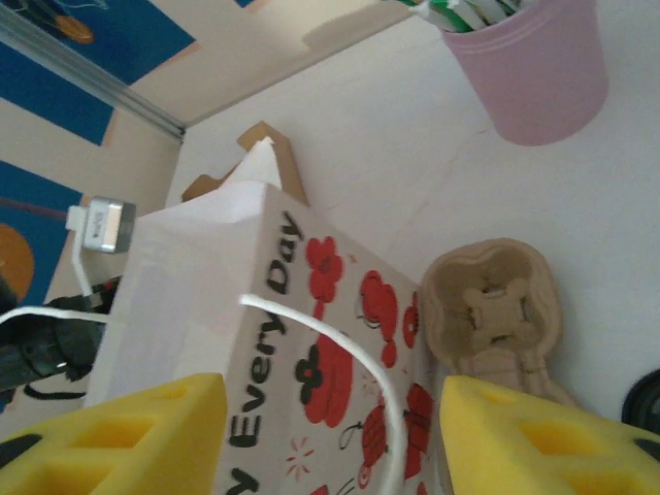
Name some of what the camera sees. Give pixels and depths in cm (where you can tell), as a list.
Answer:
- white handle (341, 341)
- pink cup (531, 72): 31.5 cm

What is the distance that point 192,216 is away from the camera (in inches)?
9.27

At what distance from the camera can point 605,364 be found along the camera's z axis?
0.999 feet

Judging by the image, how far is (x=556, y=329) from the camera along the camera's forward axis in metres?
0.287

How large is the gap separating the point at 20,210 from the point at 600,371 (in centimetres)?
87.9

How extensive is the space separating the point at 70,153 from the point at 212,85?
0.311m

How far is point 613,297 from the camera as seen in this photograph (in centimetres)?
31.6

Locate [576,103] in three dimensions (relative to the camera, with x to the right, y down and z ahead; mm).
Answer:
(217, -125, 350)

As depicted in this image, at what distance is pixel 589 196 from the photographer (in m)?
0.351

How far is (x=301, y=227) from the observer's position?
0.754ft

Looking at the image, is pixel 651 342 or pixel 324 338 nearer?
pixel 324 338

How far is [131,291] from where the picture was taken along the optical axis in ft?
0.818

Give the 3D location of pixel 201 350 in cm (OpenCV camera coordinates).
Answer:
(-6.0, 4.9, 19.2)

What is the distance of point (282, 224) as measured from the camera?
21.7 centimetres

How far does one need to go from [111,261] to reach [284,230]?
0.630 feet

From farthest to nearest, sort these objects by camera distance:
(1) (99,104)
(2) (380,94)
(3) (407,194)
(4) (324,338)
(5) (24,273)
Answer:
(1) (99,104), (5) (24,273), (2) (380,94), (3) (407,194), (4) (324,338)

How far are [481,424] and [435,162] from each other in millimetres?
424

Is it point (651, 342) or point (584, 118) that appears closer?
point (651, 342)
